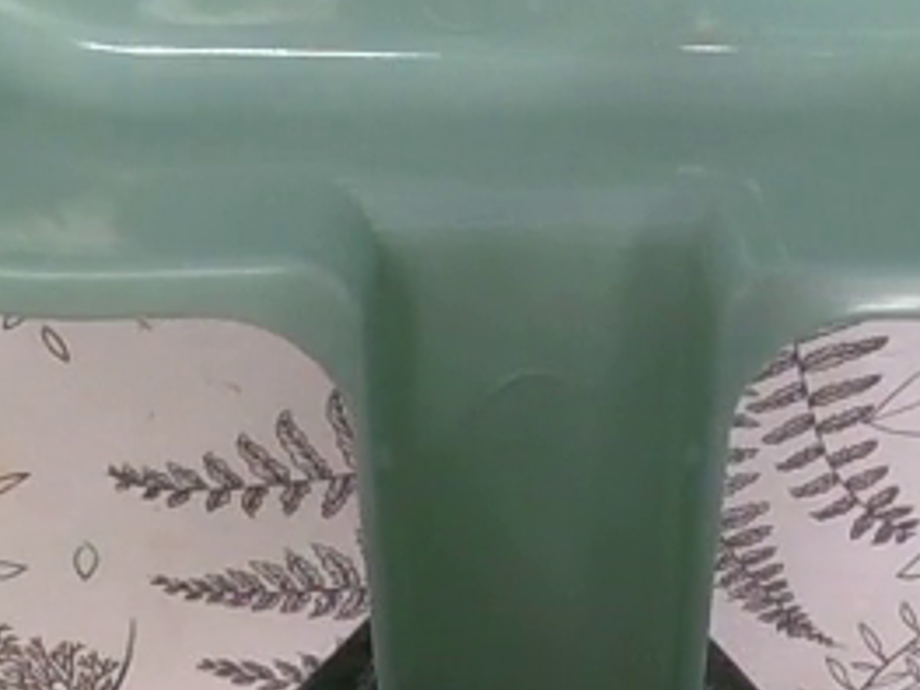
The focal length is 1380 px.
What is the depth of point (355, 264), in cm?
9.0
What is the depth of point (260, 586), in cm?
19.1
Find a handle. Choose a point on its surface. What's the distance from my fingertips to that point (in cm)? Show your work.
Where the fingertips would meet: at (540, 652), depth ≈ 14.9 cm
Handle: at (547, 401), depth ≈ 9.7 cm
Ahead = object depth - fingertip depth = 9.7 - 14.9 = -5.2 cm
Right of the fingertips ≈ 0.1 cm
Down from the fingertips ≈ -2.4 cm
Total distance = sqrt(ahead^2 + right^2 + down^2) = sqrt((-5.2)^2 + 0.1^2 + (-2.4)^2) = 5.7 cm
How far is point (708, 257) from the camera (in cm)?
9.3
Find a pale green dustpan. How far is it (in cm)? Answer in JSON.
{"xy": [529, 19], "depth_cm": 12.0}
